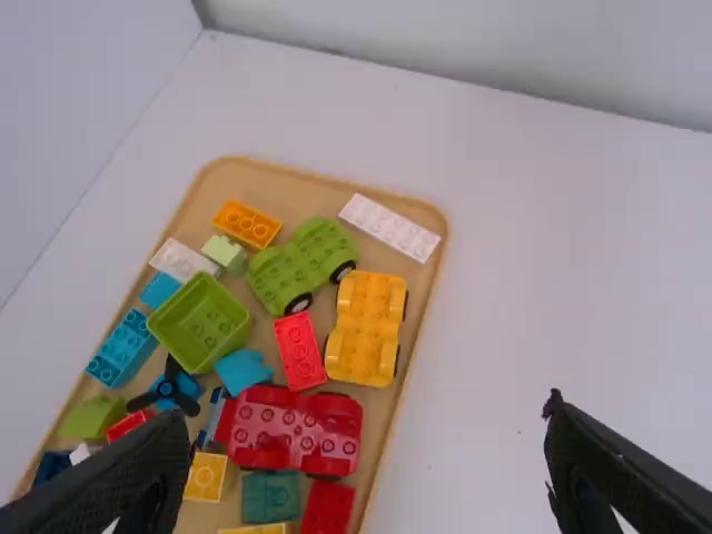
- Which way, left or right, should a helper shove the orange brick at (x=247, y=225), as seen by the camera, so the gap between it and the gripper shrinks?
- right
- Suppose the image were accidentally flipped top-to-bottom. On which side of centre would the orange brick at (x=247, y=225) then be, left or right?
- left
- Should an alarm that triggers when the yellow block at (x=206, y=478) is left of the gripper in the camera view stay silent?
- no
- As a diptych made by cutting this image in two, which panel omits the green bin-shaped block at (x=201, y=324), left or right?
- right
